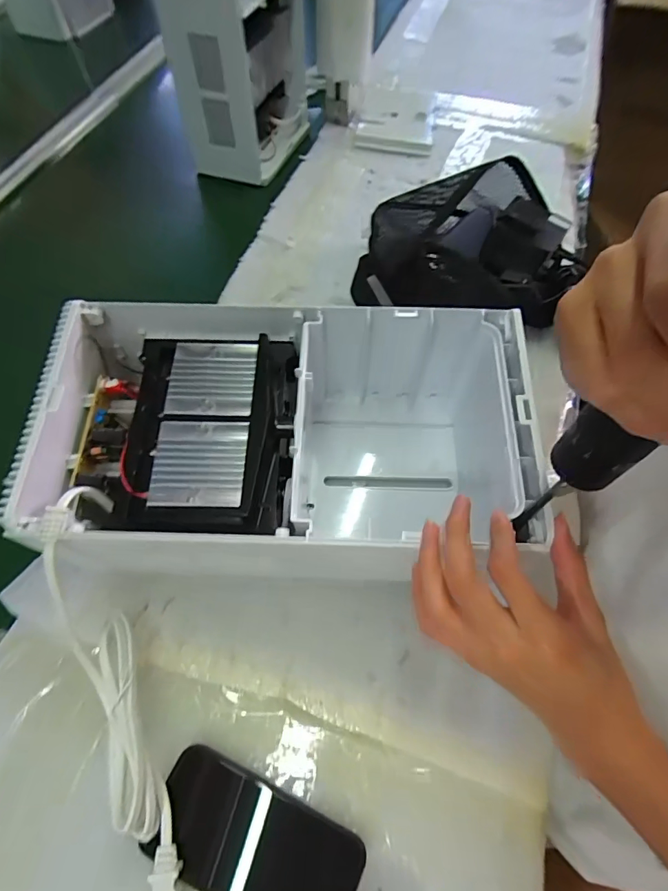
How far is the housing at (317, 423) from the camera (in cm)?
38.2
